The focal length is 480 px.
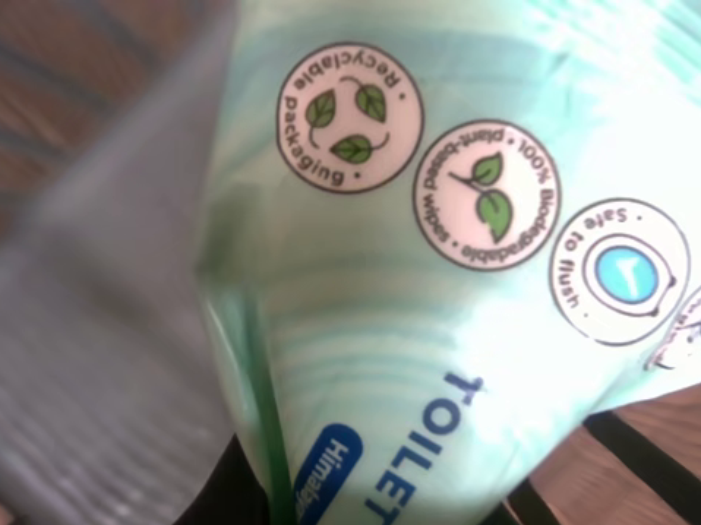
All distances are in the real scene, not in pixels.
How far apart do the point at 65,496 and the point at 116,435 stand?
58mm

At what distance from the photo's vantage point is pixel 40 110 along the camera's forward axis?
292 mm

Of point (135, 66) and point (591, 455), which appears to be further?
point (591, 455)

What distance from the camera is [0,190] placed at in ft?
0.972

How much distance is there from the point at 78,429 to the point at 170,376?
67 mm

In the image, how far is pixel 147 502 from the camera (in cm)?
30.0

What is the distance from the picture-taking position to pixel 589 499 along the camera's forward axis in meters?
0.325

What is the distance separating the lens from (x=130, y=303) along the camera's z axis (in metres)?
0.305

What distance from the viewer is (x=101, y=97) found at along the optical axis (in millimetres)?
292

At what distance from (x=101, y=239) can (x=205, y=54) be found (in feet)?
0.440

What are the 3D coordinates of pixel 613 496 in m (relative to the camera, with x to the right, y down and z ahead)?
(0.179, 0.159, 0.324)

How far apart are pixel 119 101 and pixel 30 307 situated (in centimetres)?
14.5

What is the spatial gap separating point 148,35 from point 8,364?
0.228m

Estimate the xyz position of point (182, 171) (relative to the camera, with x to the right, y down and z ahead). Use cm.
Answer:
(-10.7, -5.8, 29.9)

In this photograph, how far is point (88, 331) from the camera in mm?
300

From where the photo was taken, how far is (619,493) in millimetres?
324

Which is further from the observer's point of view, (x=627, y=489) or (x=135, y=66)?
(x=627, y=489)

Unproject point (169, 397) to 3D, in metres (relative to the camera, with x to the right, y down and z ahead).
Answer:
(-0.117, 0.087, 0.301)

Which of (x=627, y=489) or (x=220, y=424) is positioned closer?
(x=220, y=424)

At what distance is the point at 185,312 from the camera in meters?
0.306

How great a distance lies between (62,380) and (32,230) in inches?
3.90
